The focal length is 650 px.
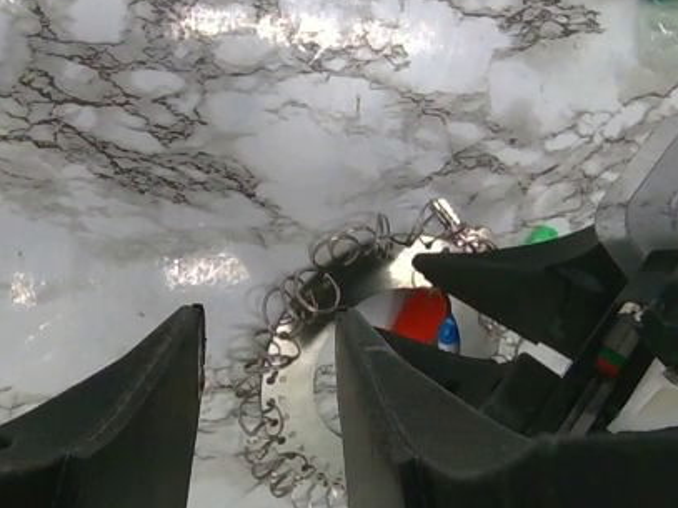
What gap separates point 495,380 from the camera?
207 millimetres

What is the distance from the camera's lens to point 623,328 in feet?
0.610

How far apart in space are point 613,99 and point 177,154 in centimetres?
24.6

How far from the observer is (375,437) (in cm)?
7.9

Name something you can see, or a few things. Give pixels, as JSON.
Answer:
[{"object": "keyring", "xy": [317, 398]}]

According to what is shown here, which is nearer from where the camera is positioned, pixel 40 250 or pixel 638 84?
pixel 40 250

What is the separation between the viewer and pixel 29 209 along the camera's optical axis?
0.767 ft

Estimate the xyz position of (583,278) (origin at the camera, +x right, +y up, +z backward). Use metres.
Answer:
(0.077, -0.008, -0.212)

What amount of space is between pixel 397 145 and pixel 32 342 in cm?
17.9

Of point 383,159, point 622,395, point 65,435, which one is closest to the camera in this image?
point 65,435

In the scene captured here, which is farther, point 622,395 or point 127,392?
point 622,395

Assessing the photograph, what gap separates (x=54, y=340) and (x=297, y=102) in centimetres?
13.9

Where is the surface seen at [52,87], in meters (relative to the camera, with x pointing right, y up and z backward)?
(-0.103, 0.060, -0.226)

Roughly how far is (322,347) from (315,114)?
0.112m

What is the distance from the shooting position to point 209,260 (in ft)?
0.904

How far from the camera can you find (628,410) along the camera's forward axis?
17.4cm

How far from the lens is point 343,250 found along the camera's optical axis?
12.10 inches

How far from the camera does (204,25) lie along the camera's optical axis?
0.246m
